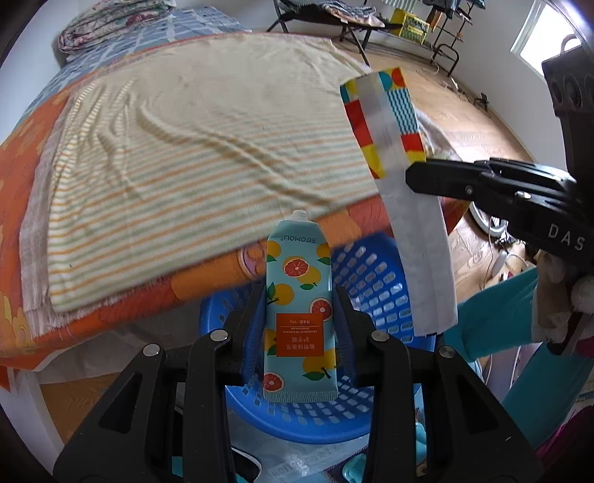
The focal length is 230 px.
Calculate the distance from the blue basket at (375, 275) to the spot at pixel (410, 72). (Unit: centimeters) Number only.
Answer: 197.2
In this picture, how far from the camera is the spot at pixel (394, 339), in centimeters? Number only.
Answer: 7.2
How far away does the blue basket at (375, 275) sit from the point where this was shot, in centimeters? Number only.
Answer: 30.6
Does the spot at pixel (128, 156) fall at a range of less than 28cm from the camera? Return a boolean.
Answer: true
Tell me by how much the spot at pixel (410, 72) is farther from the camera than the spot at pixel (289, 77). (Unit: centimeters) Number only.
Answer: 110.0
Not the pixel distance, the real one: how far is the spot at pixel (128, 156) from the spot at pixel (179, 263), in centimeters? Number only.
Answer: 13.5
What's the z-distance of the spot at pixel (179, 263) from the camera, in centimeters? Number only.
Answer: 15.2
